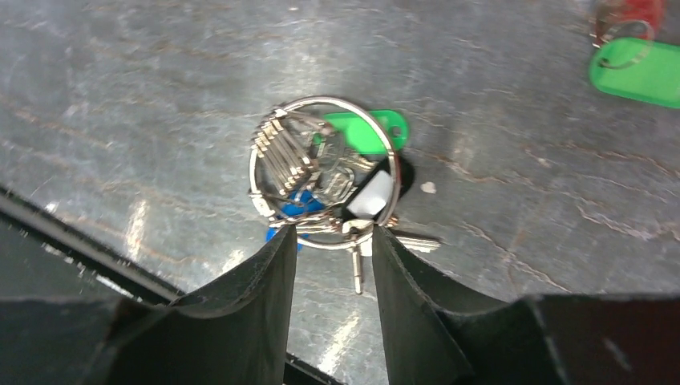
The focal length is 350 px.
Do you know how wide the white tag is?
1.5 centimetres
Check the length of the white tag.
2.9 centimetres
The loose green key is how far from the camera?
14.3 centimetres
